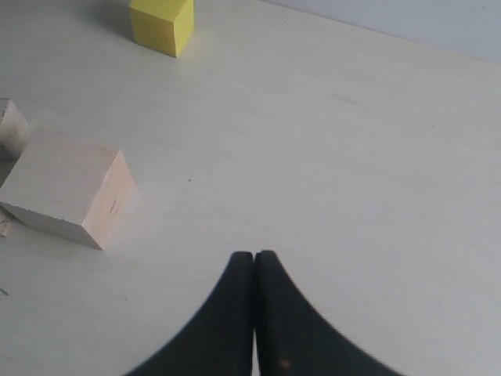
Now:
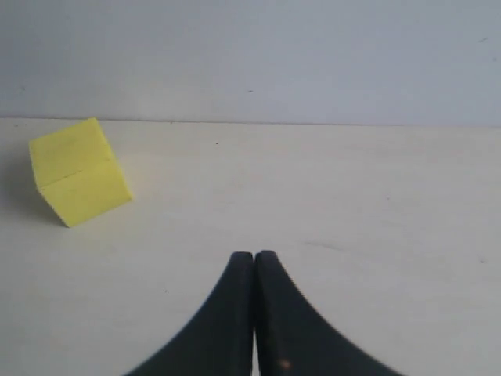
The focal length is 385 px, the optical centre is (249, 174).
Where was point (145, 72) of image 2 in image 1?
out of view
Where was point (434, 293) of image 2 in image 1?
[401, 138]
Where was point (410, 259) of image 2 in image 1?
[392, 119]
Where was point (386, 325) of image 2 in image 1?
[370, 147]
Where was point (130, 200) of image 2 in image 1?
[224, 46]
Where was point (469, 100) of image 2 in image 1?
[457, 36]
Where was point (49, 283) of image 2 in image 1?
[173, 84]
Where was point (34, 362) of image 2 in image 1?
[168, 122]
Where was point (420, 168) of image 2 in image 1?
[414, 72]
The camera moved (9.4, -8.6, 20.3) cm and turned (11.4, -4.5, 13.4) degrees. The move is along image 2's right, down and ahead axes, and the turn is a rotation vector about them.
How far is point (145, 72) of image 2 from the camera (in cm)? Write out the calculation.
In image 1: out of view, so can't triangulate
Depth by eye ~ 37.9 cm
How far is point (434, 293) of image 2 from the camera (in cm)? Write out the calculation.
In image 1: (401, 138)
Lens distortion: small
Corrected for the turn = (401, 138) rotated by (-11.4, 4.5, -13.4) degrees = (432, 175)
Parallax in y = 175 - 293 = -118 px
Pixels from centre = 175 - 174 = 1 px
Depth = (focal length * move down - pixels from centre * move ahead) / parallax = (385 * (-8.6) - 1 * 20.3) / (-118) = (-3311 - 20.3) / (-118) = -3331.3 / (-118) = 28.2 cm
